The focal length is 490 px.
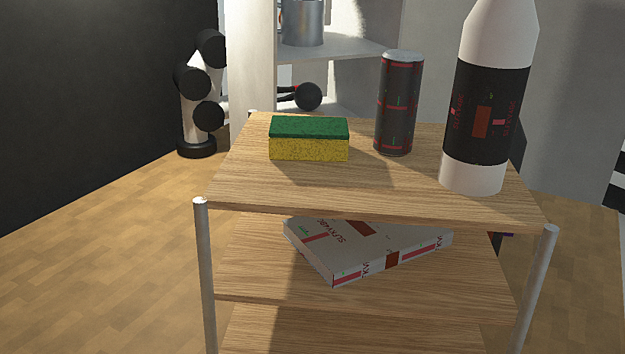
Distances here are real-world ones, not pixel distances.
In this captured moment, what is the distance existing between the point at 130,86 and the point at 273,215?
63.8 centimetres

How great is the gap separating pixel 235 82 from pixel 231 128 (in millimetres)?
125

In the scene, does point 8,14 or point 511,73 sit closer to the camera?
point 511,73

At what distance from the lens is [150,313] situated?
0.761 m

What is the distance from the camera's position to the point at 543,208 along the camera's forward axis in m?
1.095

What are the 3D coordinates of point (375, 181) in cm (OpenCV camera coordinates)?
(7.6, 0.6, 59.3)

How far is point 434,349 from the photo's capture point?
2.309 ft

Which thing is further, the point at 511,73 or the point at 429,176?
the point at 429,176

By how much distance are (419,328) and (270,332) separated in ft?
0.734

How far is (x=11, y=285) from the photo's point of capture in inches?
31.78

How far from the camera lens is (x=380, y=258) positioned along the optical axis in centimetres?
63.8

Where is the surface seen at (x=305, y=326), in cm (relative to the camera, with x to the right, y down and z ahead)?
(-1.1, 22.3, 73.5)

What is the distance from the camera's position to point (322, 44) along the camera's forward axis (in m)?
0.934

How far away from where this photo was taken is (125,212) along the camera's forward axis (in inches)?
40.02

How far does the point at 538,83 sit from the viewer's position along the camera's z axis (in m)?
1.404

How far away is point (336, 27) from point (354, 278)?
657mm

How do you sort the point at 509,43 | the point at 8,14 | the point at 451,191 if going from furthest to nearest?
the point at 8,14, the point at 451,191, the point at 509,43

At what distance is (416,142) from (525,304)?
0.856ft

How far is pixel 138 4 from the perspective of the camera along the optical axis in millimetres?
1151

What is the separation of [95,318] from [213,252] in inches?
9.01

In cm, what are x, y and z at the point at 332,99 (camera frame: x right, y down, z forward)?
(4.8, -18.6, 116.7)

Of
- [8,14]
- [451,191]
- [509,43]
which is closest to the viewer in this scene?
[509,43]
